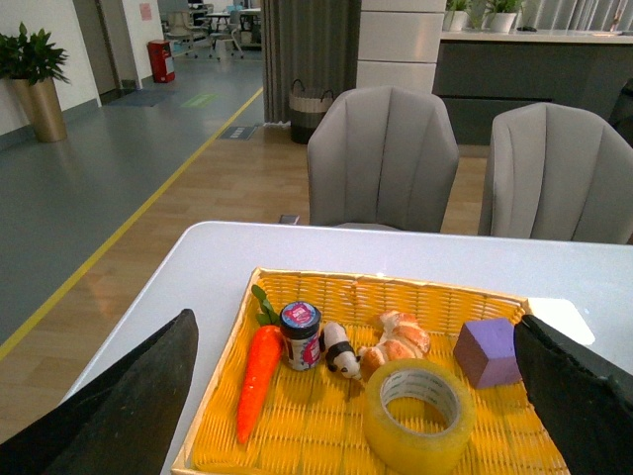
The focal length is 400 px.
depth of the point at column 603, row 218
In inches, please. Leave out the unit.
39.6
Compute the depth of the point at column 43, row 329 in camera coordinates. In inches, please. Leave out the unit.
61.4
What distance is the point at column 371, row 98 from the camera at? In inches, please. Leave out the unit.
40.3
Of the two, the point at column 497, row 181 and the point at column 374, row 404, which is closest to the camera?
point at column 374, row 404
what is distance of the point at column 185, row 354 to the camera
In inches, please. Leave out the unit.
3.6
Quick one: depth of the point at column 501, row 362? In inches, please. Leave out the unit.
17.8
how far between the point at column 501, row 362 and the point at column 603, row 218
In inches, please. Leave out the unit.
31.1
